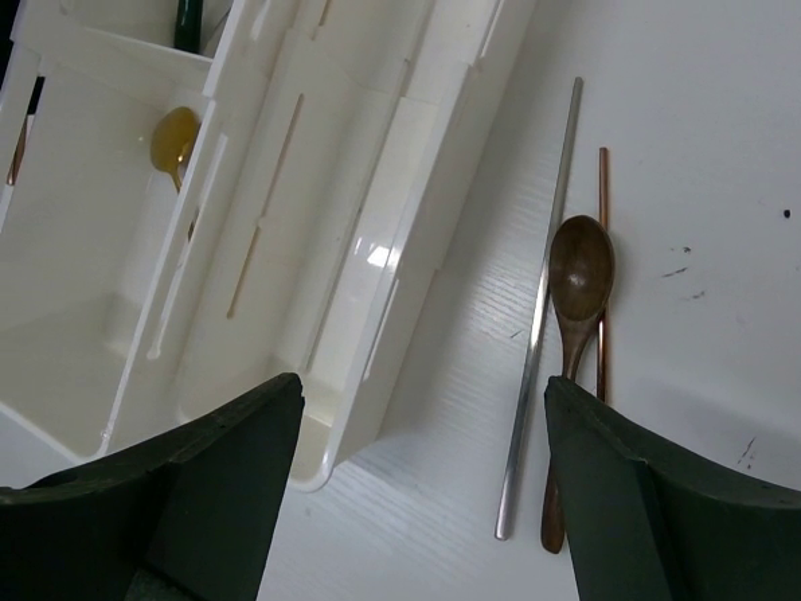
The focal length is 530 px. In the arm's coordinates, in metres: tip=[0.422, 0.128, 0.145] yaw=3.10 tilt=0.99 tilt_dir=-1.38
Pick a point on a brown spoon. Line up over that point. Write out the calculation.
Brown spoon: pixel (581, 254)
Where the gripper would land: (515, 375)
Error right in the picture ≈ 0.035 m
Error up in the picture ≈ 0.055 m
Picture right, in the arm's axes = (cos(yaw), sin(yaw)) = (cos(3.10), sin(3.10)) = (-0.999, 0.042)
Picture up, in the arm's axes = (-sin(yaw), cos(yaw)) = (-0.042, -0.999)
Move = error right * picture right + error up * picture up = 0.035 * (-0.999, 0.042) + 0.055 * (-0.042, -0.999) = (-0.037, -0.053) m
New position = tip + move = (0.422, 0.128) + (-0.037, -0.053) = (0.385, 0.075) m
Distance to move = sqrt((-0.037)^2 + (-0.053)^2) = 0.065 m
Lined up already (within 0.02 m)? 0.065 >= 0.02, so no
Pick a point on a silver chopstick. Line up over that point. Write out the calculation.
Silver chopstick: pixel (532, 352)
Where the gripper would land: (515, 375)
Error right in the picture ≈ 0.010 m
Error up in the picture ≈ 0.011 m
Picture right, in the arm's axes = (cos(yaw), sin(yaw)) = (cos(3.10), sin(3.10)) = (-0.999, 0.042)
Picture up, in the arm's axes = (-sin(yaw), cos(yaw)) = (-0.042, -0.999)
Move = error right * picture right + error up * picture up = 0.010 * (-0.999, 0.042) + 0.011 * (-0.042, -0.999) = (-0.010, -0.011) m
New position = tip + move = (0.422, 0.128) + (-0.010, -0.011) = (0.412, 0.117) m
Distance to move = sqrt((-0.010)^2 + (-0.011)^2) = 0.015 m
Lined up already (within 0.02 m)? 0.015 < 0.02, so yes
